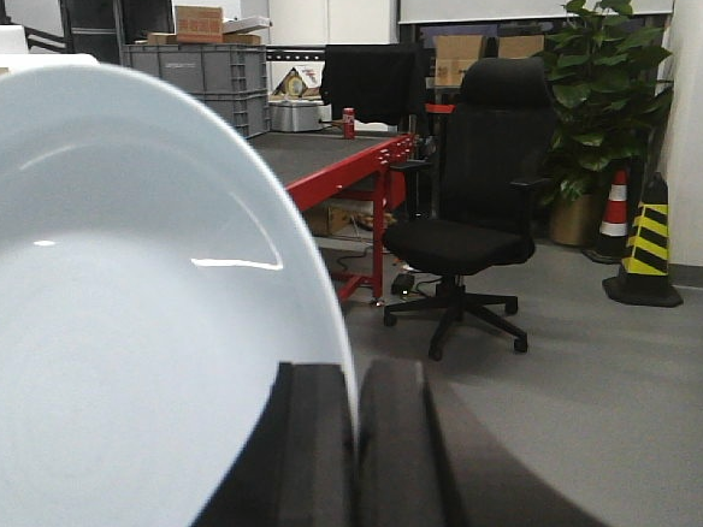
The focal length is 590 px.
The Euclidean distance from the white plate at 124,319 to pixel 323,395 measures 0.09 m.
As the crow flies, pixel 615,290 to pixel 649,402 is 0.96 m.
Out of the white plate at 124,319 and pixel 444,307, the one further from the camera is pixel 444,307.
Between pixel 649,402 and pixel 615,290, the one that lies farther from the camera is pixel 615,290.
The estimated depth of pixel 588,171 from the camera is 3.32 m.
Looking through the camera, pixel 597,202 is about 3.46 m away.
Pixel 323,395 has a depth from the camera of 0.10 m.
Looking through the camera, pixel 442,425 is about 0.10 m away.
